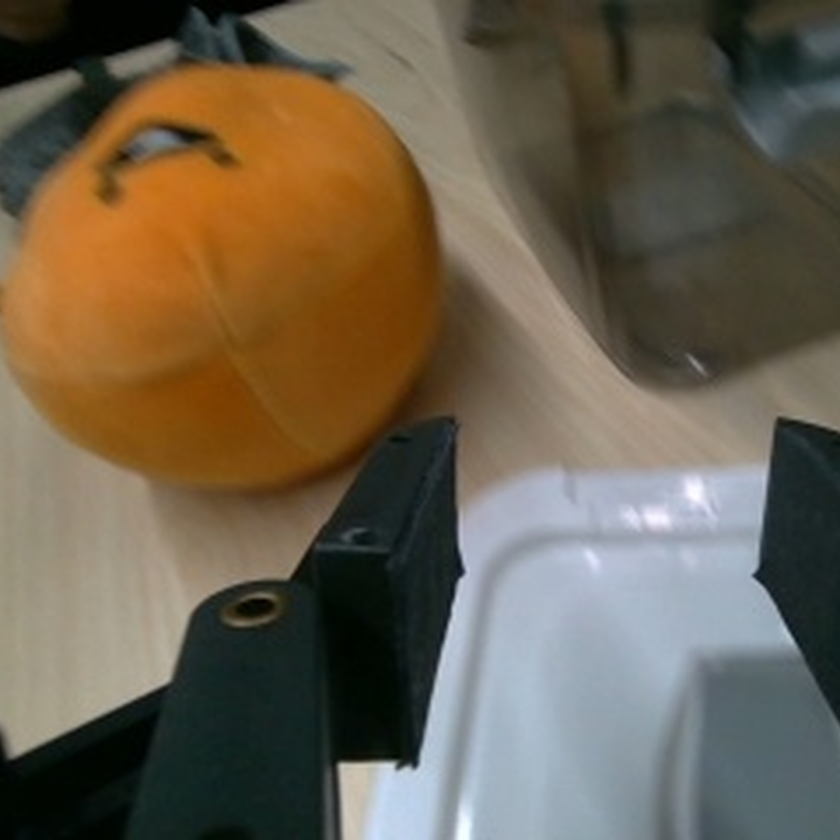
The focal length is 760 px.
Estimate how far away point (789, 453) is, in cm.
9.4
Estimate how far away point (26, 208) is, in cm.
37.2
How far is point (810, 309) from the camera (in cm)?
23.9
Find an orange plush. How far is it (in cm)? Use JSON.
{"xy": [222, 288], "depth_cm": 16.9}
